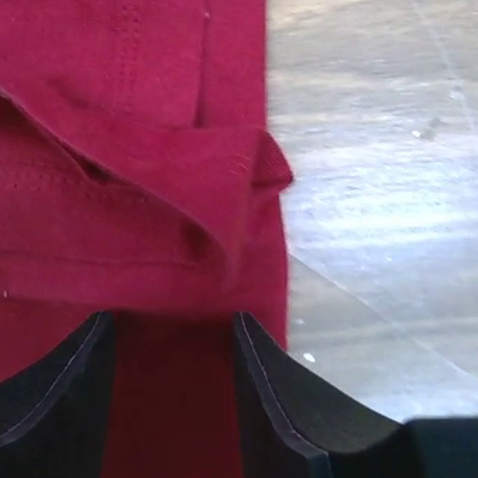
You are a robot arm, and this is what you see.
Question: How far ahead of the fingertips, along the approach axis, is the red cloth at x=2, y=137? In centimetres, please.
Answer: around 3.6 cm

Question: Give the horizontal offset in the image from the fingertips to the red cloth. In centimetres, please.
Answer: 4.4 cm to the left

